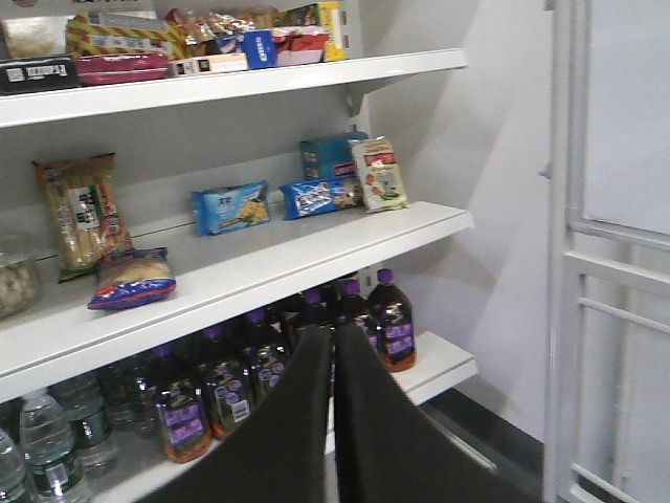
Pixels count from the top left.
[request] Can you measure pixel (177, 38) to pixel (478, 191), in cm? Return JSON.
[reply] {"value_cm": 74.7}
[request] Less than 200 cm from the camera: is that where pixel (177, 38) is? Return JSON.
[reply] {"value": true}
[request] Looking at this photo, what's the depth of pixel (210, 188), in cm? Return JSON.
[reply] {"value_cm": 108.6}
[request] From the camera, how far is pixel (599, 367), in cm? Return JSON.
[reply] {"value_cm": 106.1}
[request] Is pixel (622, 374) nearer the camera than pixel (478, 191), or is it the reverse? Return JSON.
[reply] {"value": "pixel (622, 374)"}
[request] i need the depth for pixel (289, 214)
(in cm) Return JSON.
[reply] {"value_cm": 108.2}
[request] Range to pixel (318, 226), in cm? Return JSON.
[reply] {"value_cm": 101.8}
